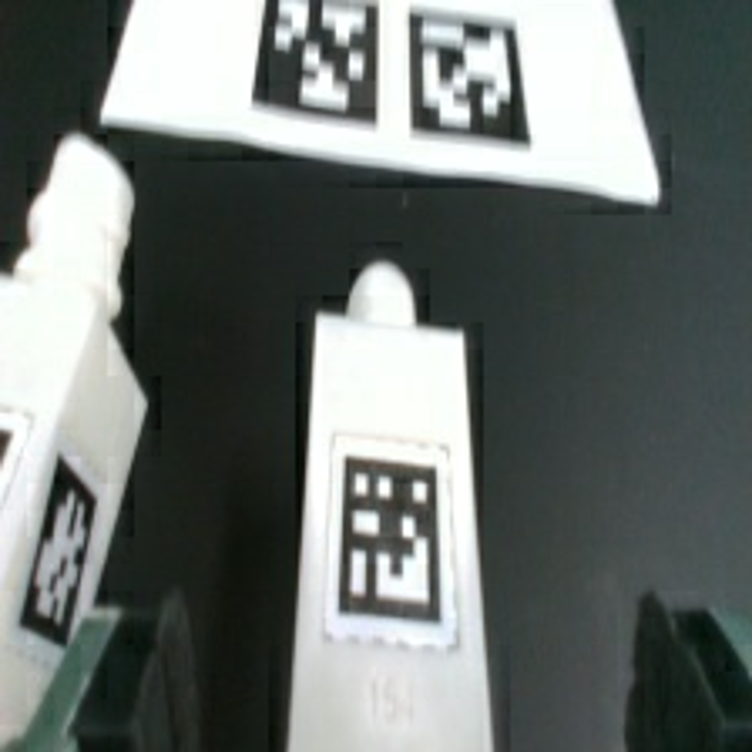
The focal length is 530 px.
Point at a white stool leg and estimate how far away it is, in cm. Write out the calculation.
Pixel: (397, 488)
Edge pixels: (307, 506), (471, 506)
Size in pixels = 471 - 307 = 164 px
Physical size: about 3.4 cm
Distance = focal length * physical size / size in pixels = 530 * 3.4 / 164 = 11.0 cm
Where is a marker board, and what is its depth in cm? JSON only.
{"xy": [370, 85], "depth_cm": 21.6}
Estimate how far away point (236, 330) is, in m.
0.164
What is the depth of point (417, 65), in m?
0.224
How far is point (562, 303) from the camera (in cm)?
18.2
